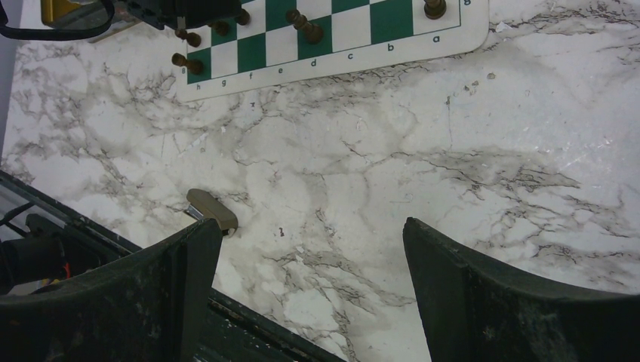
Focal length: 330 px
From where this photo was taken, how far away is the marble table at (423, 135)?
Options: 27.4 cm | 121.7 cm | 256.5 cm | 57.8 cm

27.4 cm

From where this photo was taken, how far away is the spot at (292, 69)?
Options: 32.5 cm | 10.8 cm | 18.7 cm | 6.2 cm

32.5 cm

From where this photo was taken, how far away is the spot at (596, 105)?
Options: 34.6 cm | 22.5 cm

22.5 cm

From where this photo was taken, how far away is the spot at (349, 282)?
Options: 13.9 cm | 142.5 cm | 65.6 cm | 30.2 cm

30.2 cm

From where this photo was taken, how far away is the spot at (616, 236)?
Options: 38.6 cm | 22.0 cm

22.0 cm

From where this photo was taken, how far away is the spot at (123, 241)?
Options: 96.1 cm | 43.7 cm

43.7 cm

